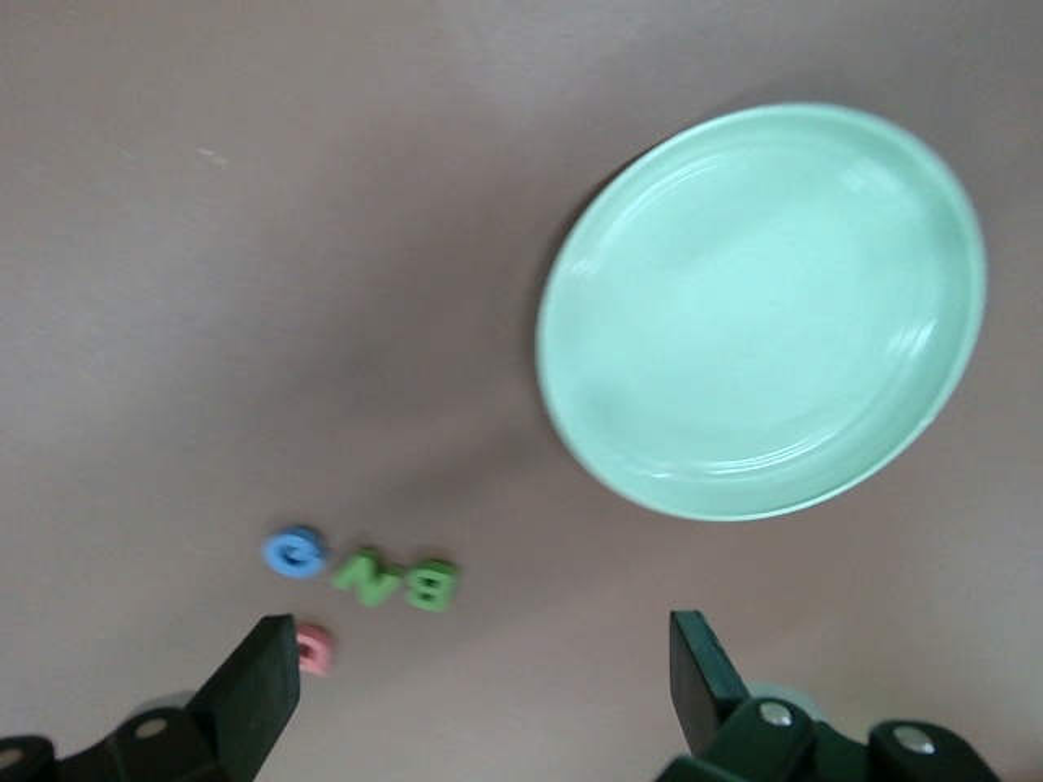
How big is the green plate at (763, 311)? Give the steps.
Actual size ~ 19.9 cm
Opposite edges: (557, 431), (965, 193)
Apparent size = sqrt((965 - 557)**2 + (431 - 193)**2) = 472 px
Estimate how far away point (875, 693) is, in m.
0.420
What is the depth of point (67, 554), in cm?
37.7
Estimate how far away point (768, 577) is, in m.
0.378
